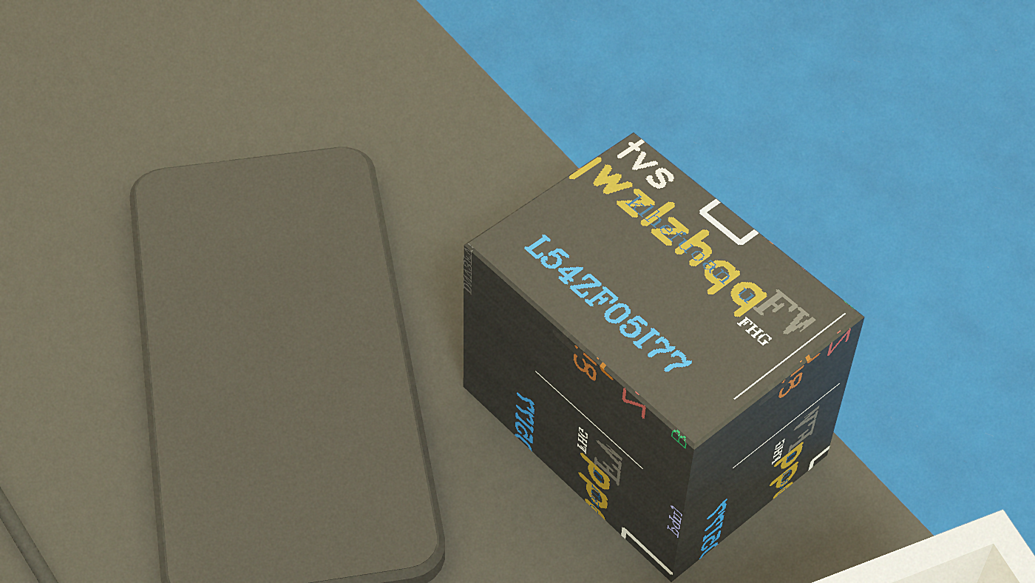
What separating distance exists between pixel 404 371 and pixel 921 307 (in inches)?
41.84

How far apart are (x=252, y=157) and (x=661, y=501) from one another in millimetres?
168

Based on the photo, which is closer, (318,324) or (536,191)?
(318,324)

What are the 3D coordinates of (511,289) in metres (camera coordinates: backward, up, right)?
(-0.451, 0.000, -0.001)

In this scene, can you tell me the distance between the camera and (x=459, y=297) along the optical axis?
52.4 centimetres

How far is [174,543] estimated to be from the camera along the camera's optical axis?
46.4cm

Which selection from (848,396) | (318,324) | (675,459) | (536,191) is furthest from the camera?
(848,396)

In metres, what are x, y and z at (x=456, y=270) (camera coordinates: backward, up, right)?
(-0.530, 0.006, -0.017)

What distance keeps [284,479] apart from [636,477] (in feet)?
0.293

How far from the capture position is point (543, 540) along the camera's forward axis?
477 mm

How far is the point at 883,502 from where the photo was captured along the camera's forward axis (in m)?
0.486

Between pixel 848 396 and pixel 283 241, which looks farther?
pixel 848 396

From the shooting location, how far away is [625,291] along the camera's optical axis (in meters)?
0.450

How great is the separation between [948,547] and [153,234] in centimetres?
24.0

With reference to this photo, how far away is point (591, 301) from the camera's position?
1.470 ft

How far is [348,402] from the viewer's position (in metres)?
0.491

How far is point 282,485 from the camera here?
0.475 meters

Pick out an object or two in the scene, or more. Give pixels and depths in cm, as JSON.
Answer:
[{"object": "phone", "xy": [280, 376], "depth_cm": 49.6}]
